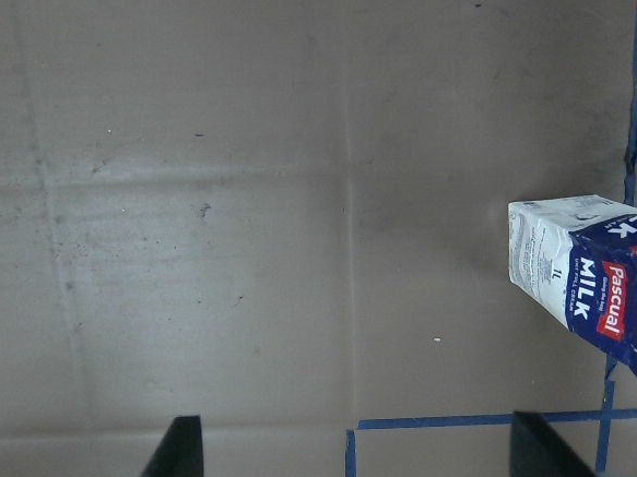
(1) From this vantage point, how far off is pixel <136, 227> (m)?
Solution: 0.429
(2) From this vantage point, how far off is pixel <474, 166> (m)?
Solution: 0.417
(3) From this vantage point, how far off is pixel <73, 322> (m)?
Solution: 0.448
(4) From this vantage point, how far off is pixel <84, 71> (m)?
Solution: 0.401
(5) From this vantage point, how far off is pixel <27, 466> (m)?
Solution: 0.481
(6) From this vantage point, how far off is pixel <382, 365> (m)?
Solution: 0.456
